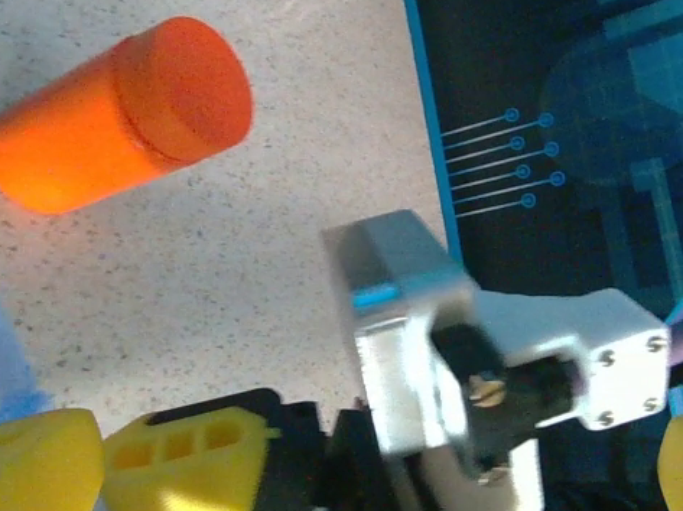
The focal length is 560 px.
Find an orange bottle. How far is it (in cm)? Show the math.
Location: (161, 101)
Opposite edges: (89, 61), (144, 182)
Size in pixels = √((144 - 89)² + (182 - 61)²) = 133 px
True size ≈ 4.8 cm
Distance from the camera = focal length · true size / size in pixels = 560 · 4.8 / 133 = 20.2 cm
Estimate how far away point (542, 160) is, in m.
0.683
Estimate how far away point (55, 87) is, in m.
0.214
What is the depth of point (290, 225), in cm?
41.7
